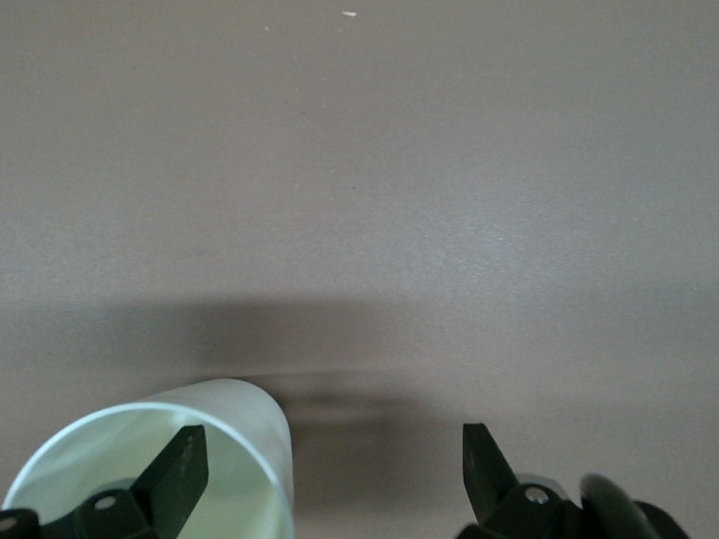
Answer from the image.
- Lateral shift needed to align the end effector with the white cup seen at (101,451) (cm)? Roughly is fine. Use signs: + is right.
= -7
